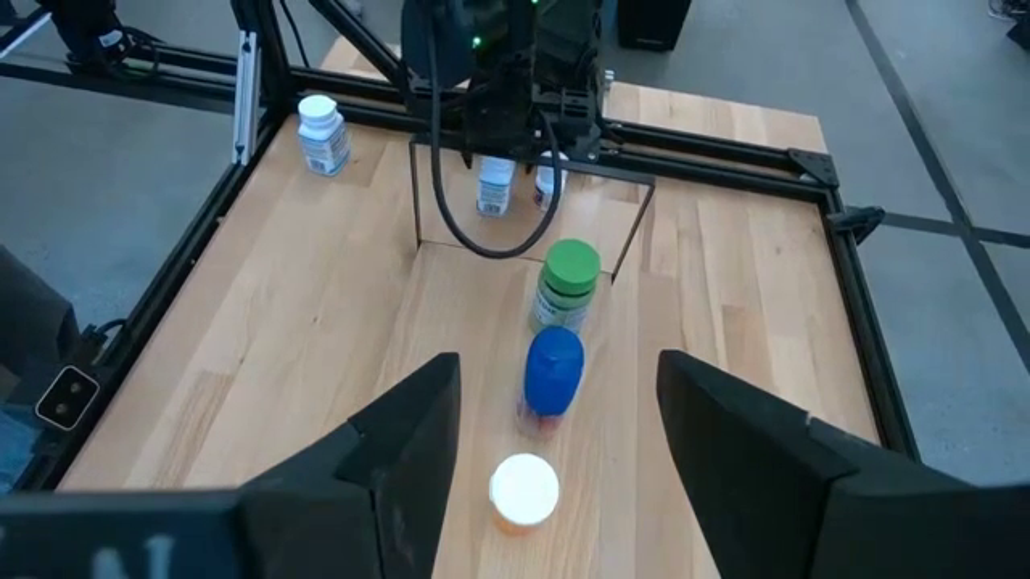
<question>Tell me whether the white-capped bottle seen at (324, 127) needs to go down or up in the image to reach the white cap seen at (523, 481).</question>
<answer>Down</answer>
<question>From the camera's view, to reach the white-capped bottle, which way must the white cap seen at (523, 481) travel horizontally?</question>
<answer>Left</answer>
<question>Is the white cap seen at (523, 481) too wide for a parallel gripper with a 71 millimeters stroke?</question>
<answer>No</answer>
